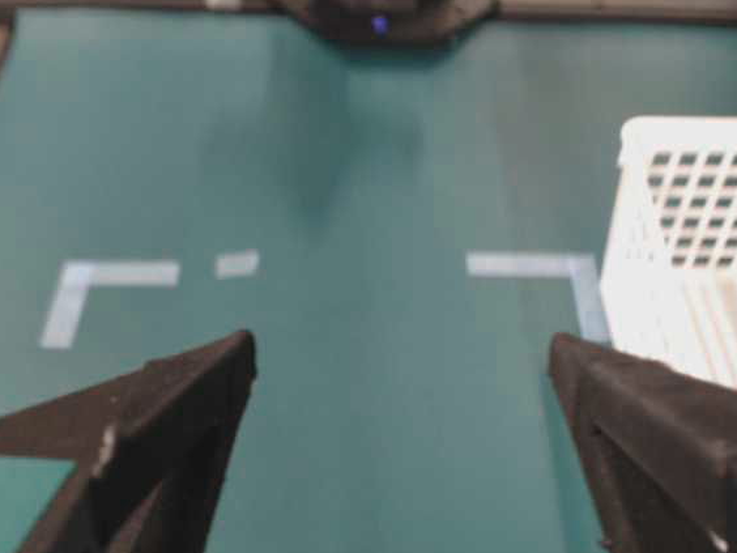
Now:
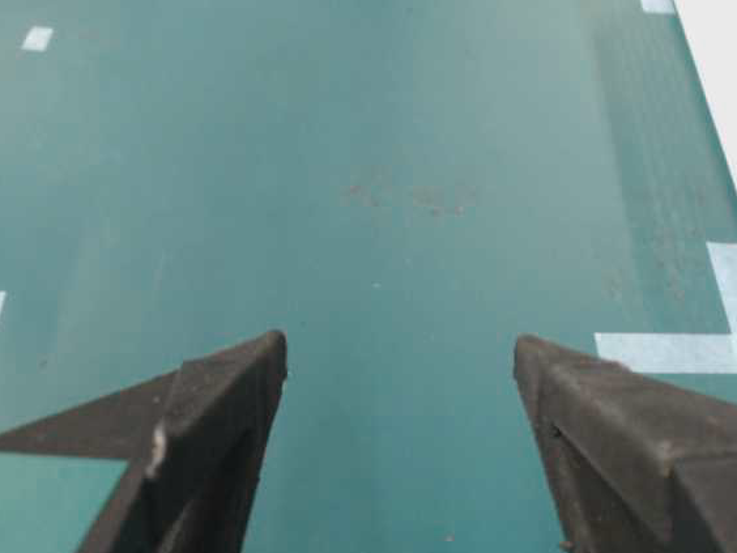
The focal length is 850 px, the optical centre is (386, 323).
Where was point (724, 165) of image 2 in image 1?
hidden
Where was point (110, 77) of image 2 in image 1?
hidden
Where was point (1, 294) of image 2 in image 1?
out of view
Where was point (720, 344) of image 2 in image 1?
out of view
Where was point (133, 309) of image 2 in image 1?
out of view
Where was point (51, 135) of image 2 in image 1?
hidden
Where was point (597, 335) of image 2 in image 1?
out of view
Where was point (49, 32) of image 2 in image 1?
hidden
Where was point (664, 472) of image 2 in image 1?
on the gripper
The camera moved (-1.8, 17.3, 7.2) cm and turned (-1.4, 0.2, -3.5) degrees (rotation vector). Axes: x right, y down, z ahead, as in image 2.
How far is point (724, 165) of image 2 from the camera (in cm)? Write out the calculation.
Same point in image 1: hidden, so can't triangulate
Depth ≈ 38.5 cm
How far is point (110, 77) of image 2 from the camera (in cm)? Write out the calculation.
Same point in image 1: hidden, so can't triangulate
Depth ≈ 39.2 cm
